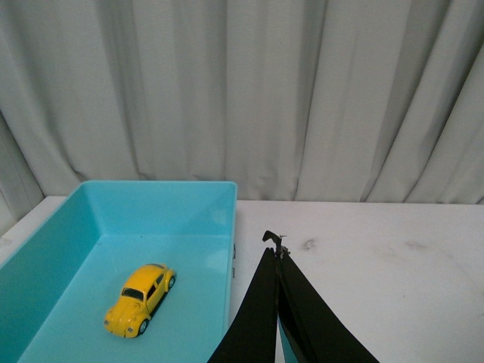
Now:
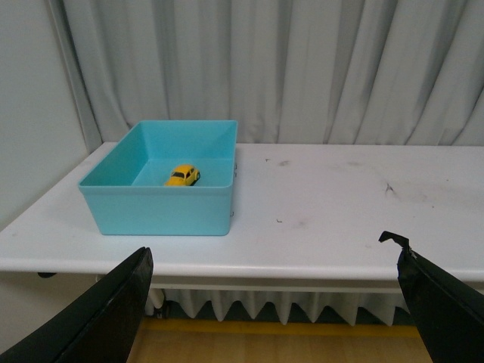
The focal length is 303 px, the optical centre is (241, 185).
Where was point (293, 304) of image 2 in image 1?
hidden
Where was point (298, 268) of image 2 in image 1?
hidden
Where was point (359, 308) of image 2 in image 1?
hidden
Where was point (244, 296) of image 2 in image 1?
hidden
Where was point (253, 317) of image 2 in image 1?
hidden
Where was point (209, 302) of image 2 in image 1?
hidden
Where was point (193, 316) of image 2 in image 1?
hidden
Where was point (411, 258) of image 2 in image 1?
on the gripper
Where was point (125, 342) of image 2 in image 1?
on the gripper
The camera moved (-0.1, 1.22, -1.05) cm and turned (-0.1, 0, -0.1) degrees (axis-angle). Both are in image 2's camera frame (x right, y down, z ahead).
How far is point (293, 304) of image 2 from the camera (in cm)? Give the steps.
Same point in image 1: hidden, so can't triangulate
Depth by eye ≈ 103.8 cm
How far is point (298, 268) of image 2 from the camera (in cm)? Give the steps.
Same point in image 1: hidden, so can't triangulate
Depth by eye ≈ 44.0 cm
